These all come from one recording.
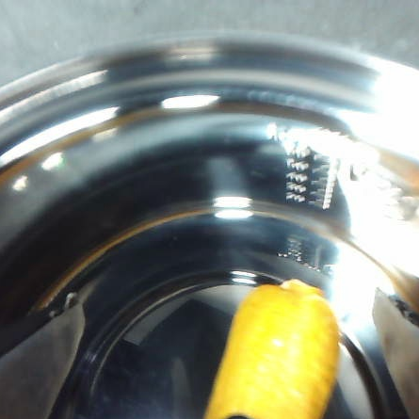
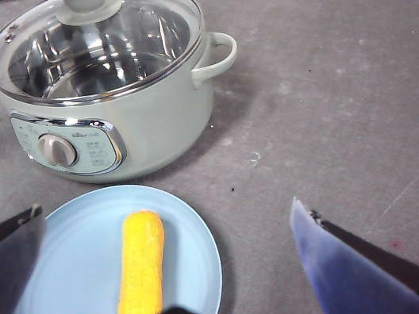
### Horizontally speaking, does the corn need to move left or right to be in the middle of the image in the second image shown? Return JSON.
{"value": "right"}

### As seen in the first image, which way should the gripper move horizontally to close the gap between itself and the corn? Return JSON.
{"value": "right"}

